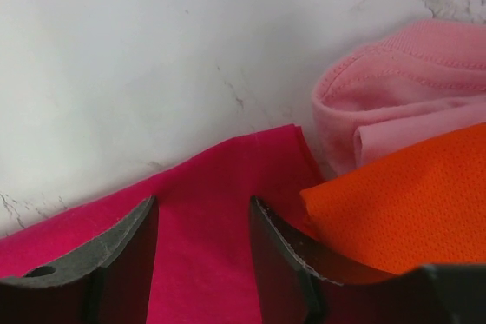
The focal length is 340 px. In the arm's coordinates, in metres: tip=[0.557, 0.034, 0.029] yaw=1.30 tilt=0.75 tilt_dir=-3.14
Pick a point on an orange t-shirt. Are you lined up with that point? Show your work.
Orange t-shirt: at (417, 195)
Spot straight below the gripper: (206, 203)
Error right in the image ≈ 0.072 m
Error up in the image ≈ 0.019 m
Image right, in the arm's axes = (cos(yaw), sin(yaw)) = (cos(1.30), sin(1.30)) = (0.267, 0.964)
Image up, in the arm's axes = (-sin(yaw), cos(yaw)) = (-0.964, 0.267)
Move = error right × image right + error up × image up = 0.072 × (0.267, 0.964) + 0.019 × (-0.964, 0.267) = (0.001, 0.074) m
Goal = tip + move = (0.557, 0.034) + (0.001, 0.074) = (0.558, 0.108) m
Length of the move = √(0.001² + 0.074²) = 0.074 m
Lined up (within 0.02 m)? 0.074 ≥ 0.02, so no
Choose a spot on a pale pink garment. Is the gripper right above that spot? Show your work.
Pale pink garment: at (403, 82)
Spot straight below the gripper: (206, 203)
Error right in the image ≈ 0.076 m
Error up in the image ≈ 0.052 m
Image right, in the arm's axes = (cos(yaw), sin(yaw)) = (cos(1.30), sin(1.30)) = (0.267, 0.964)
Image up, in the arm's axes = (-sin(yaw), cos(yaw)) = (-0.964, 0.267)
Move = error right × image right + error up × image up = 0.076 × (0.267, 0.964) + 0.052 × (-0.964, 0.267) = (-0.030, 0.087) m
Goal = tip + move = (0.557, 0.034) + (-0.030, 0.087) = (0.527, 0.121) m
Length of the move = √((-0.030)² + 0.087²) = 0.092 m
Lined up (within 0.02 m)? 0.092 ≥ 0.02, so no
